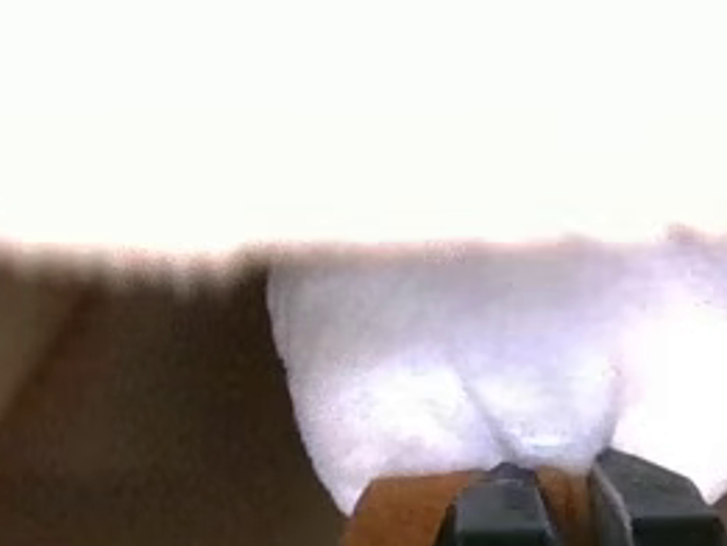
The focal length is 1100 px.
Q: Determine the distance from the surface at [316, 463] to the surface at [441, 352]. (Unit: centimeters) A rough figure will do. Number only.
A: 2
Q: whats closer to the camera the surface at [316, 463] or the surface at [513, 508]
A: surface at [513, 508]
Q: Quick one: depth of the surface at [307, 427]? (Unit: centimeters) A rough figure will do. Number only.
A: 11
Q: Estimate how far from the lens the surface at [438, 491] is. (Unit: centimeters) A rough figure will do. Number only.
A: 10
